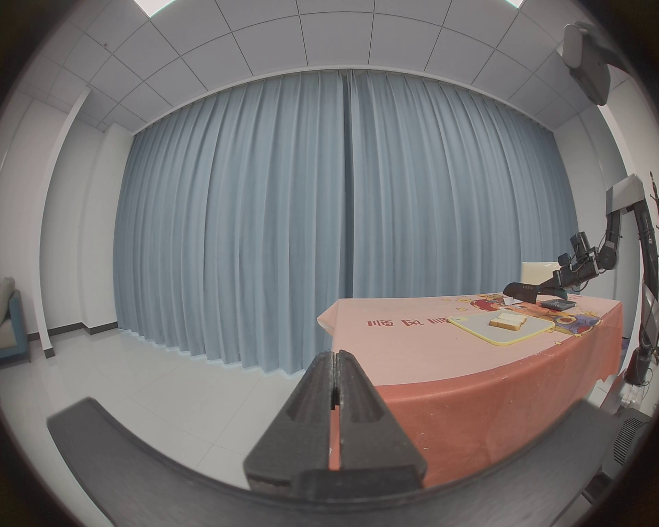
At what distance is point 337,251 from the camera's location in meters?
1.199

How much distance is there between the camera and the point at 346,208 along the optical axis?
1.242 metres

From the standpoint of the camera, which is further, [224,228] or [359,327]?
[224,228]

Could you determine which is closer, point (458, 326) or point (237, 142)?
point (458, 326)

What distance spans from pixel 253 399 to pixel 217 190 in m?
1.619

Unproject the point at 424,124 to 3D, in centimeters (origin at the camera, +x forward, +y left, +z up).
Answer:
(120.0, -83.6, 120.8)

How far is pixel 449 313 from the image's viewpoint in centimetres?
47.3

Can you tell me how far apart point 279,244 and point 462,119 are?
2.053 meters

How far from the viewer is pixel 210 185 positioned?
1.300 m

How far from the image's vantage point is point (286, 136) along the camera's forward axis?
1269 mm

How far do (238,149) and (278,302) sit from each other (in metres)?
1.359

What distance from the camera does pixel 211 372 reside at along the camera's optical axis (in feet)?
3.820

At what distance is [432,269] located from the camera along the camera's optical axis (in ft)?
3.969

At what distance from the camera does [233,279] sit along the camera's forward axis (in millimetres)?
1302

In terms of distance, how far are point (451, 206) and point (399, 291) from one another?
2.554 ft

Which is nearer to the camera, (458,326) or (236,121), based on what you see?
(458,326)

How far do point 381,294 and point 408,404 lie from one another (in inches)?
42.84

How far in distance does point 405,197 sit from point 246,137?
4.726 feet

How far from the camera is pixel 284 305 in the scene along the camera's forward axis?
1.268 meters

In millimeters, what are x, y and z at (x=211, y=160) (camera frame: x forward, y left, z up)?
(1295, 1058, 916)

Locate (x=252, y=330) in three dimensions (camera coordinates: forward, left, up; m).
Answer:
(1.332, 0.619, -0.560)
